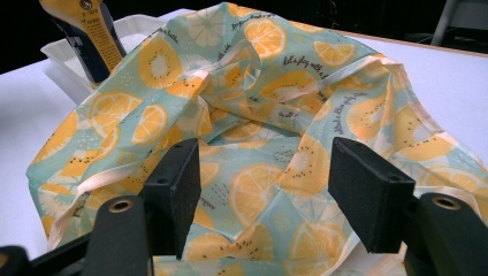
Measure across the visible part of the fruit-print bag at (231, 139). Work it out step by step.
Real size ≈ 26.9 cm
Endpoints: (48, 139), (455, 139)
Size in pixels = 455 − 48 = 407 px
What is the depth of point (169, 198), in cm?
6.8
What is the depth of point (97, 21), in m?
0.271
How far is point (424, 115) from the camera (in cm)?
16.8
